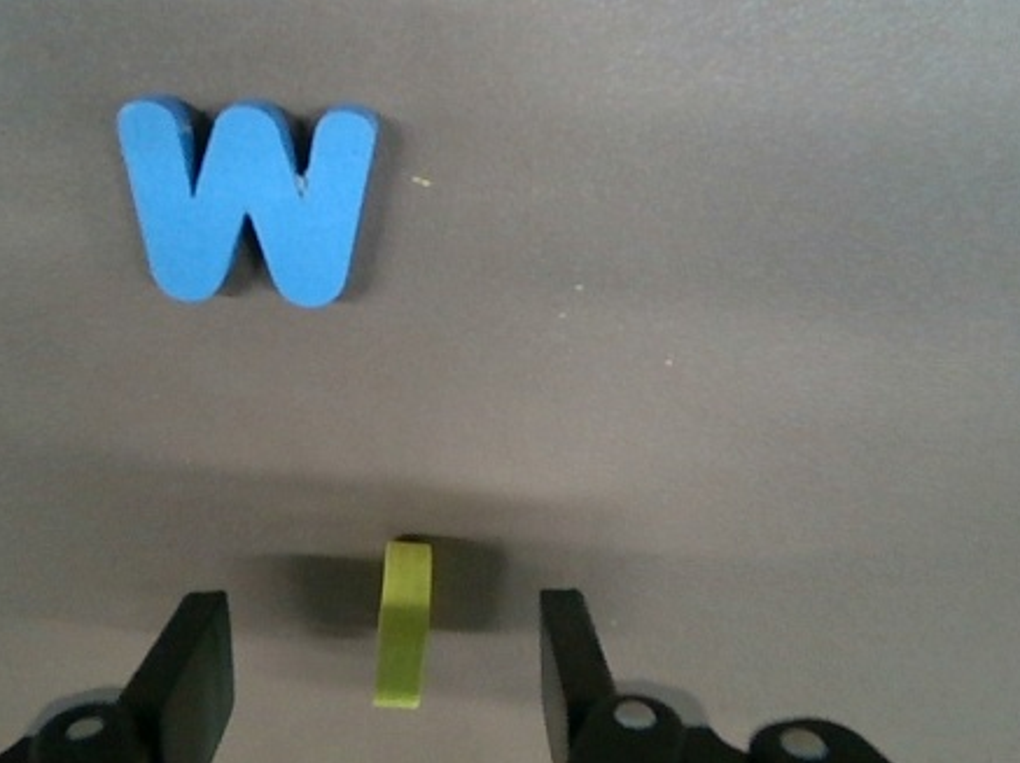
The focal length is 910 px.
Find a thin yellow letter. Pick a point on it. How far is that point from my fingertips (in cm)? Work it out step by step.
Where the fingertips would meet: pixel (384, 628), depth: about 16.4 cm
Thin yellow letter: pixel (404, 624), depth: about 15.1 cm
Forward = object depth - fingertip depth = 15.1 - 16.4 = -1.3 cm
Right of the fingertips: about 0.4 cm
Down from the fingertips: about -0.5 cm
Total distance = sqrt(forward^2 + right^2 + down^2) = sqrt((-1.3)^2 + 0.4^2 + (-0.5)^2) = 1.4 cm
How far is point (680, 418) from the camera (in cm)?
16.0
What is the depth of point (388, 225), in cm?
14.8
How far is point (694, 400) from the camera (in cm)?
15.8
